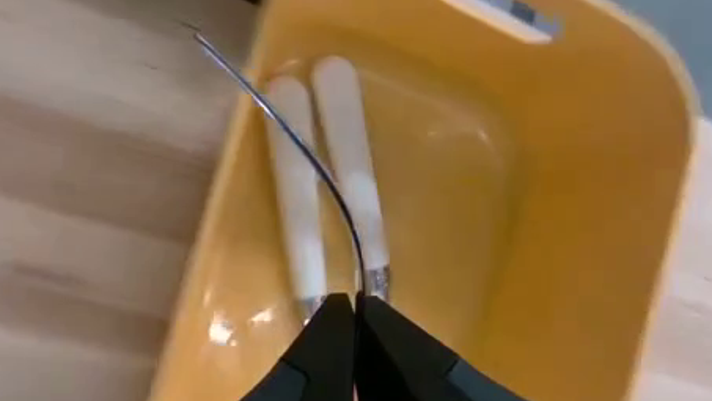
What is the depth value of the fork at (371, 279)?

20.4 centimetres

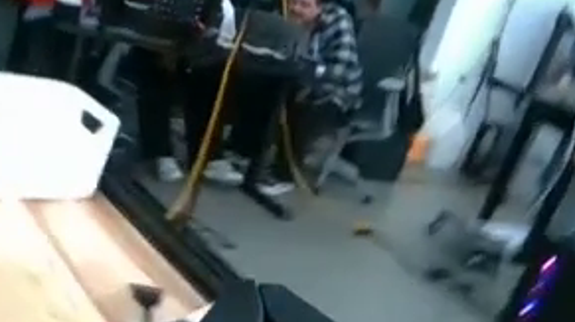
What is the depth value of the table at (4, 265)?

45.1 centimetres

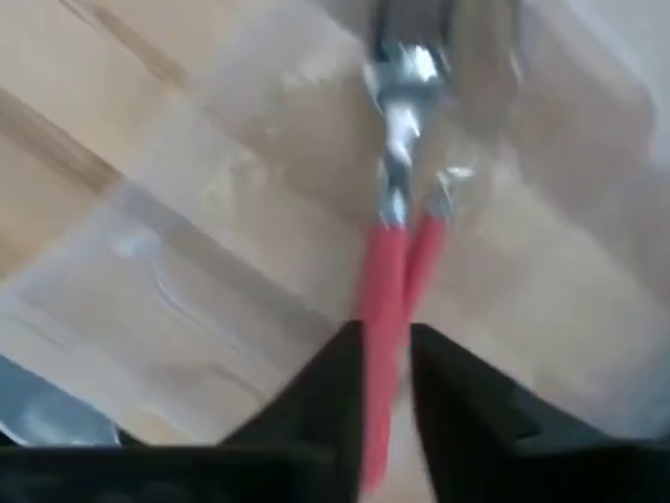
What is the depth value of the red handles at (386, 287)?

16.6 centimetres

